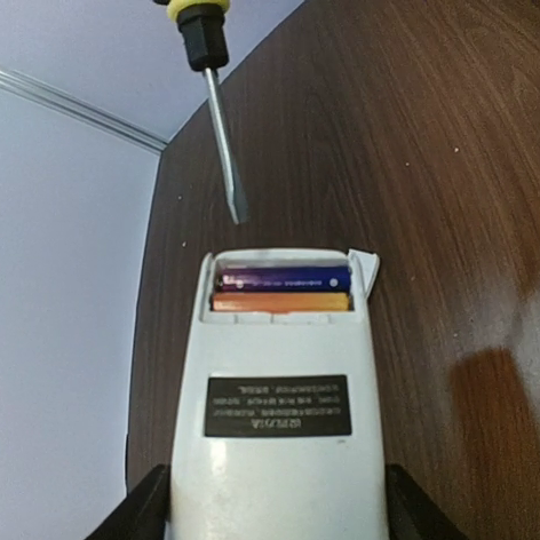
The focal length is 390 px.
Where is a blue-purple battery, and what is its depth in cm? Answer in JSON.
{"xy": [237, 279], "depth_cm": 12.8}
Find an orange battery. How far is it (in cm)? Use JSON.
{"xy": [228, 302], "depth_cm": 12.0}
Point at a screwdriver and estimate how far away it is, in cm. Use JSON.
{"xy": [199, 20], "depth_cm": 9.1}
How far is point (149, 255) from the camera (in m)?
0.651
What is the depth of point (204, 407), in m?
0.095
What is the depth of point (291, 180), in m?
0.384
